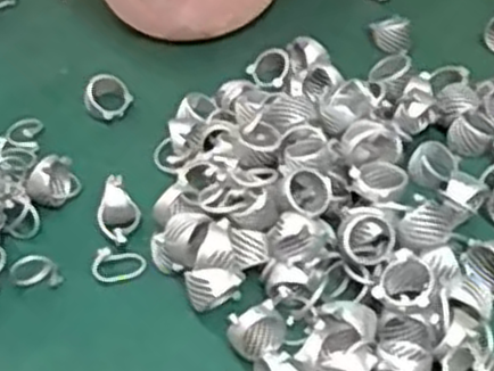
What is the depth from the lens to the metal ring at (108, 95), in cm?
47.4
